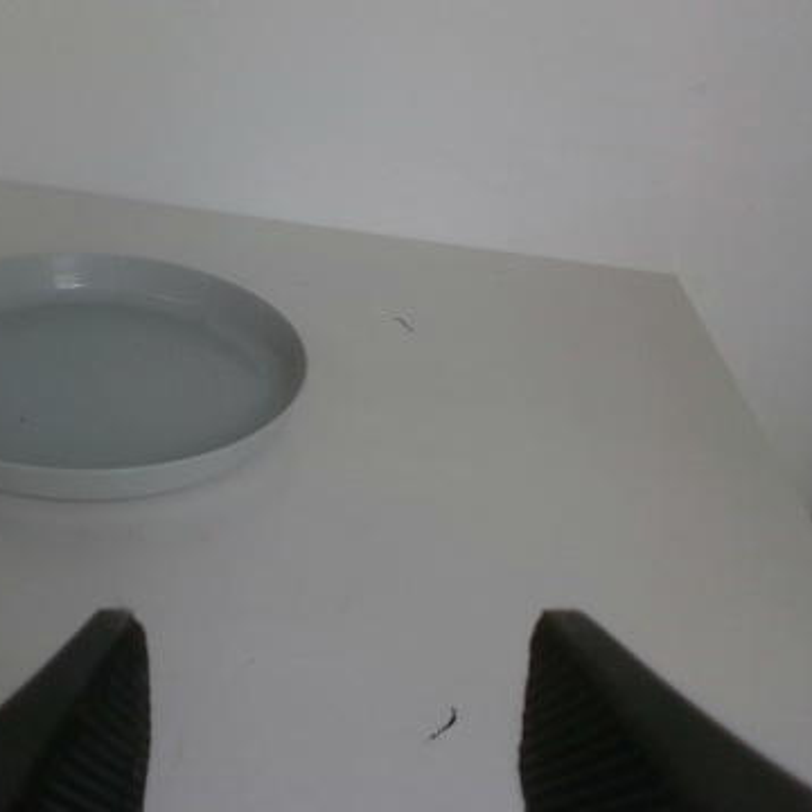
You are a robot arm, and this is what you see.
Looking through the camera, the grey bowl seen at 84,366 is about 0.452 metres away.
To bring the tool in line with the grey bowl seen at 84,366, nudge it left.
